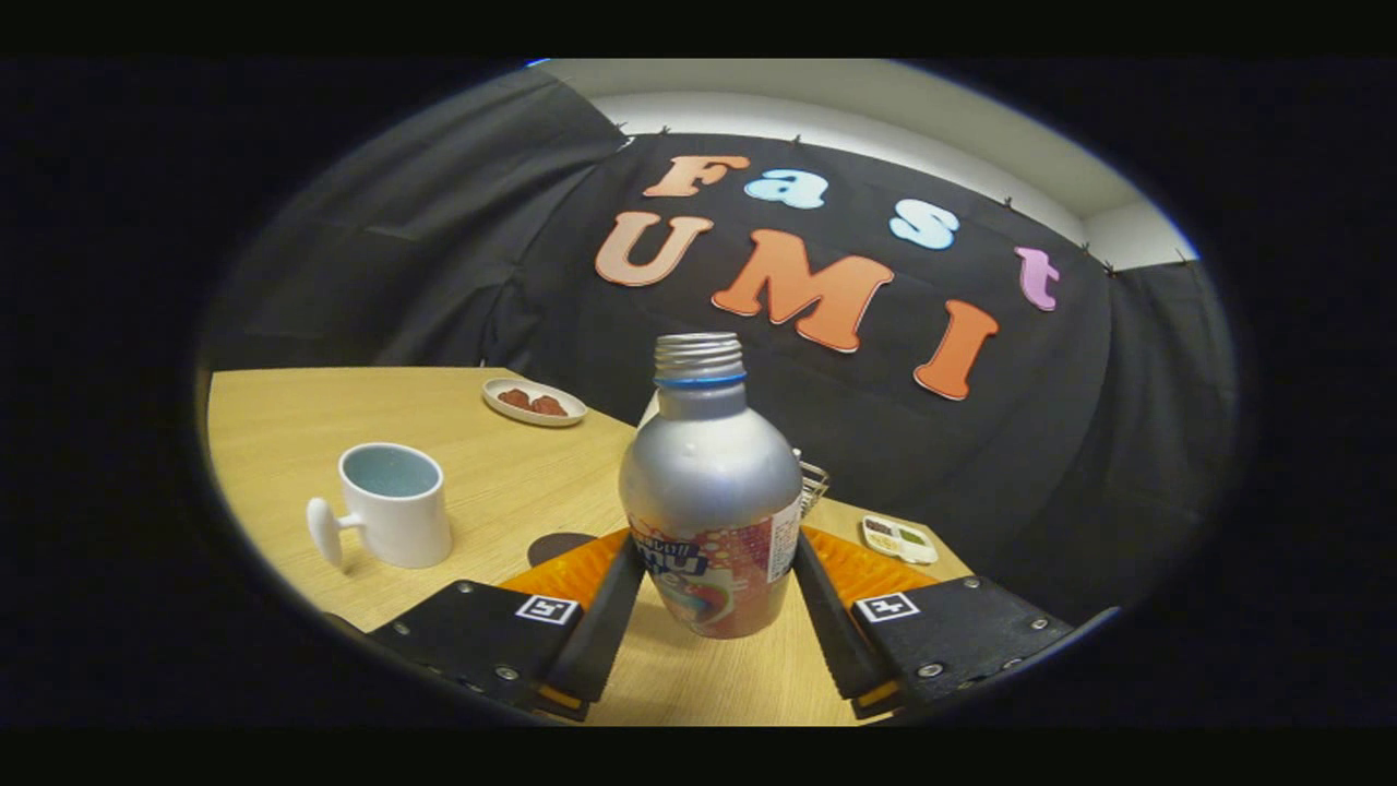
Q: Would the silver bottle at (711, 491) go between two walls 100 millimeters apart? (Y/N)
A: Y
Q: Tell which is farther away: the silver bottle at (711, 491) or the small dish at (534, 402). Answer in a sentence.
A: My answer is the small dish.
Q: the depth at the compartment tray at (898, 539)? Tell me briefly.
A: 582 millimeters, roughly.
